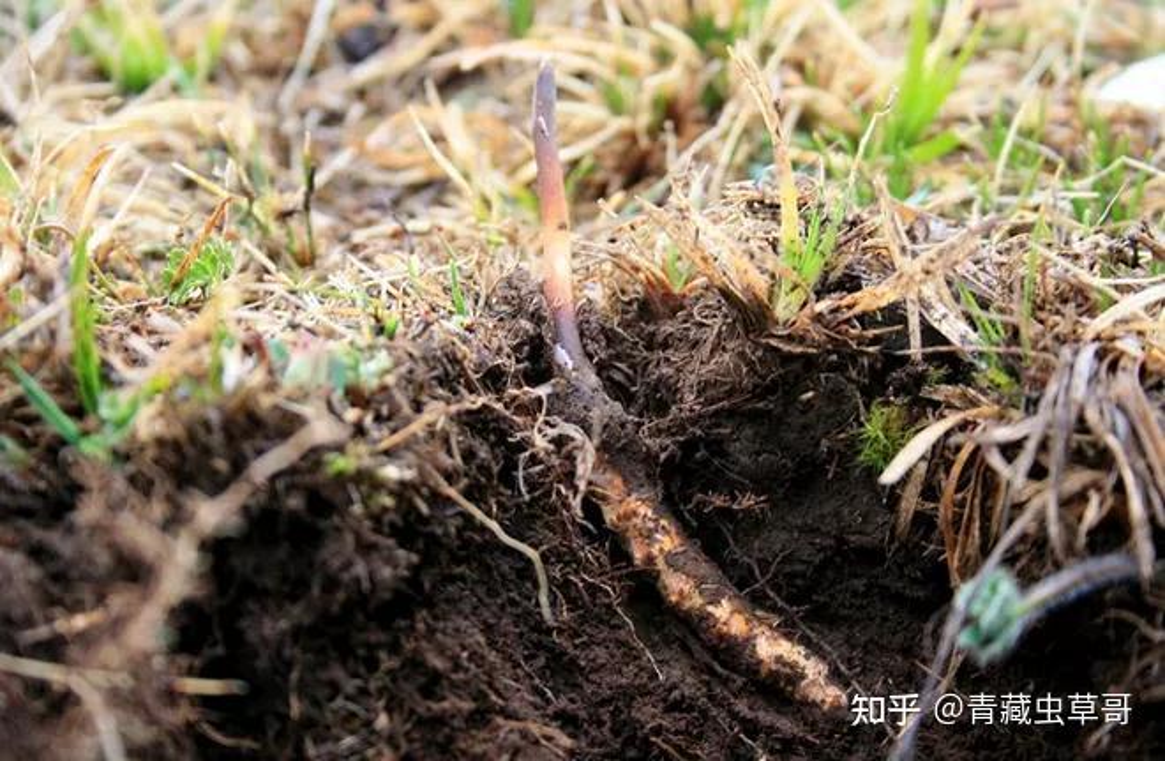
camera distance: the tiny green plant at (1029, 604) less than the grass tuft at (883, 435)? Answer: yep
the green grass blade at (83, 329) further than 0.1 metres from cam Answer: yep
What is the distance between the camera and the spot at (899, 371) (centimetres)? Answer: Maybe 24.7 centimetres.
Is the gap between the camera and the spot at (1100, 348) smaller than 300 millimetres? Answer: yep
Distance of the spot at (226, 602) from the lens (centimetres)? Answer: 21.6 centimetres or so.
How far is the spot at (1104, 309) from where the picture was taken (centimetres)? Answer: Roughly 24.3 centimetres from the viewpoint.
